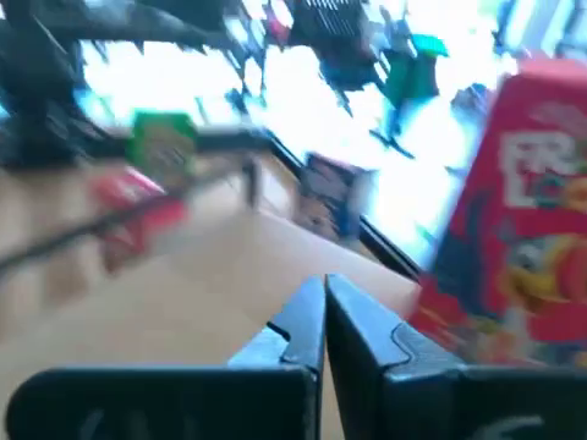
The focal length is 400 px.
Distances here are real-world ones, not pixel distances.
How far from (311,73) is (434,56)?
982 mm

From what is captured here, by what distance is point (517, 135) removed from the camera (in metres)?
0.120

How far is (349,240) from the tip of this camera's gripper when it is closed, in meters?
0.338

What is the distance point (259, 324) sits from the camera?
0.178m

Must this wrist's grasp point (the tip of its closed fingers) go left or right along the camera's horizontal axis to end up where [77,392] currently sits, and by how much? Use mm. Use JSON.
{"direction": "left", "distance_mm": 28}

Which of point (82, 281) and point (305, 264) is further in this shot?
point (82, 281)

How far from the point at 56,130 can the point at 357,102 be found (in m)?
2.761

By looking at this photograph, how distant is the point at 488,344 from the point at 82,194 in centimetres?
51.7

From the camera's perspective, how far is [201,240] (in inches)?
8.92

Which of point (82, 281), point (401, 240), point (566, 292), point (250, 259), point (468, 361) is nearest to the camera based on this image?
point (566, 292)

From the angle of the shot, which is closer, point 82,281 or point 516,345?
point 516,345

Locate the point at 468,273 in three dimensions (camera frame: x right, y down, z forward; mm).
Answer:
(63, 19, 144)

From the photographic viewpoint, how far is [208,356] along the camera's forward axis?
160 millimetres

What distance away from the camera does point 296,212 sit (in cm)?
46.7

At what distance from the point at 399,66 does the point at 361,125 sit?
0.507m

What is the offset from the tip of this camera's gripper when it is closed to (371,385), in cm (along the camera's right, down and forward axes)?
(0.3, 0.8, -4.6)

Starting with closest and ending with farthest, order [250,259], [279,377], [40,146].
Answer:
[279,377], [250,259], [40,146]

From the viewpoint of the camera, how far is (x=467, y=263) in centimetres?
14.2

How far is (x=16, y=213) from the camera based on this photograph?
46.5 cm

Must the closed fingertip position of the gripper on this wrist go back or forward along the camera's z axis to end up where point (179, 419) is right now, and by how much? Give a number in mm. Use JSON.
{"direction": "back", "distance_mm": 73}

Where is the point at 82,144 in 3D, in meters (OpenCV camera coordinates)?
(-0.322, -0.115, 0.596)

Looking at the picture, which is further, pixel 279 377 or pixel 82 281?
pixel 82 281

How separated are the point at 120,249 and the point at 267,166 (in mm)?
387

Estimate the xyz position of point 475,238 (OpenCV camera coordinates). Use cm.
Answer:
(6.3, 0.7, 13.8)

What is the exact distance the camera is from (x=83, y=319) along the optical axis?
16.7 centimetres

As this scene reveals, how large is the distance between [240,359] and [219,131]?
2.360ft

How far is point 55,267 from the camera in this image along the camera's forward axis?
15.70 inches
